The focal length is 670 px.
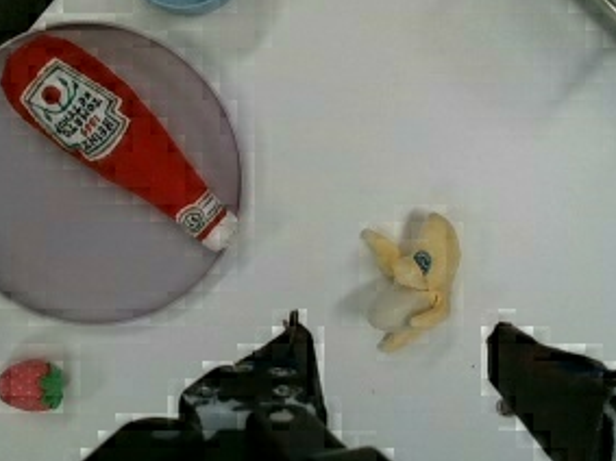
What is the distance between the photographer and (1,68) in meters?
0.542

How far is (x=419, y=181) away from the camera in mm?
592

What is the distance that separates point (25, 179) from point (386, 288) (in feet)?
1.056

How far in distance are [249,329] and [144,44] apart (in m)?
0.259

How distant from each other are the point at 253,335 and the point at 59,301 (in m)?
0.167

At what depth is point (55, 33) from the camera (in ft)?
1.800

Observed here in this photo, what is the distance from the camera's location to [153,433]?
0.332ft

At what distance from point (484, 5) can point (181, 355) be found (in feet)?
1.332

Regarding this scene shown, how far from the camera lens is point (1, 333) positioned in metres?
0.561

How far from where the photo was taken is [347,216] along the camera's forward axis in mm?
586

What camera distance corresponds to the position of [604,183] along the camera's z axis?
1.982 ft

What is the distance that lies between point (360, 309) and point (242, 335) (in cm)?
10.4

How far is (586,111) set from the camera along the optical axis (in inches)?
23.83

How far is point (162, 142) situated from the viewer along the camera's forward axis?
53.0 centimetres

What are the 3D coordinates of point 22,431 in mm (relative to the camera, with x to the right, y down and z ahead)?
(-241, 170, 558)

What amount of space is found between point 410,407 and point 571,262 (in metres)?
0.189

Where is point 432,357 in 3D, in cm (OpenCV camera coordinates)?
(10.7, 11.0, 58.7)

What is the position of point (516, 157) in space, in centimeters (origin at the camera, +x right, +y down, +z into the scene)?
(18.2, -6.4, 59.9)
